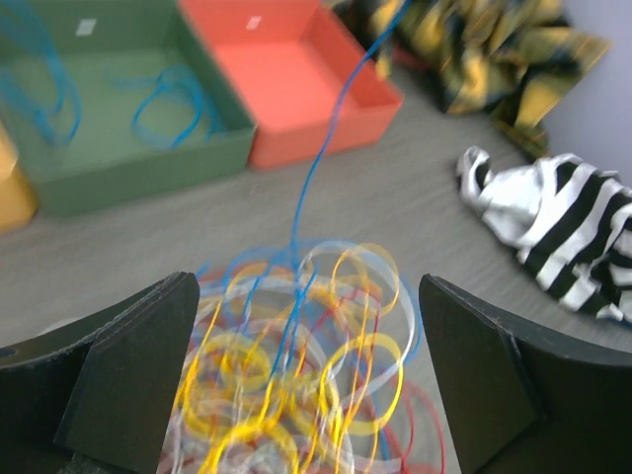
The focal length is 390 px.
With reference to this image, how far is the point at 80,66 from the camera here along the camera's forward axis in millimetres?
391

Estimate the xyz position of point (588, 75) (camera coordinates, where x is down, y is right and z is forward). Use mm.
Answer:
(-224, 372, 526)

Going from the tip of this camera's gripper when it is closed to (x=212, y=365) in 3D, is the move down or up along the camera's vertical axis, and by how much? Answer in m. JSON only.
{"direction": "down", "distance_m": 0.070}

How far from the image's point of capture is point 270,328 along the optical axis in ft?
1.01

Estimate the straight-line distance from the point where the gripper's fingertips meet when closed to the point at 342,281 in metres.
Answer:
0.21

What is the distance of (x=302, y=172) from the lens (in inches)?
16.26

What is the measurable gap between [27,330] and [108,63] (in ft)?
0.95

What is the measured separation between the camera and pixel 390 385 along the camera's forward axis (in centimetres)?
31.8

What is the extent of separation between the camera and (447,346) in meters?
0.12

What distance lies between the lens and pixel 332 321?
12.95 inches

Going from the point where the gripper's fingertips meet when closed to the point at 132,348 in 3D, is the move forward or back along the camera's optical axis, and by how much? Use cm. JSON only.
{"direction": "back", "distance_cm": 5.3}

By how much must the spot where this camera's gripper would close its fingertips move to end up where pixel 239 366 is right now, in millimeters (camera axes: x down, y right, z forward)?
(73, -52, 127)

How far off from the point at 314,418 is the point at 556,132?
0.55 meters

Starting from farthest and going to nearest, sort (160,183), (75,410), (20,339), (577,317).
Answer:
(577,317)
(160,183)
(20,339)
(75,410)

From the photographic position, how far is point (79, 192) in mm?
288

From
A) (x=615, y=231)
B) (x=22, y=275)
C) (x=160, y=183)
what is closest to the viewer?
(x=22, y=275)

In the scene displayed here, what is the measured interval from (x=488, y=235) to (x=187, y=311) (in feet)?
1.32

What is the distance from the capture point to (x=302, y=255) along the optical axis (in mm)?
358

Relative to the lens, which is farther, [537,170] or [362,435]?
[537,170]

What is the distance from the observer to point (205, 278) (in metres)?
0.32

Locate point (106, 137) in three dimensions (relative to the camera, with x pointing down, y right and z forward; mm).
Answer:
(-94, -196, 357)

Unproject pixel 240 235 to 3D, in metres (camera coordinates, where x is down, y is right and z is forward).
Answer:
(-0.003, -0.069, 0.349)

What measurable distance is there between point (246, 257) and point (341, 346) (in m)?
0.11

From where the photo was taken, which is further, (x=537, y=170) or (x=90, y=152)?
(x=537, y=170)

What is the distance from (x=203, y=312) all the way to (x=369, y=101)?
0.33m

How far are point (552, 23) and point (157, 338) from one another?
1.999 ft
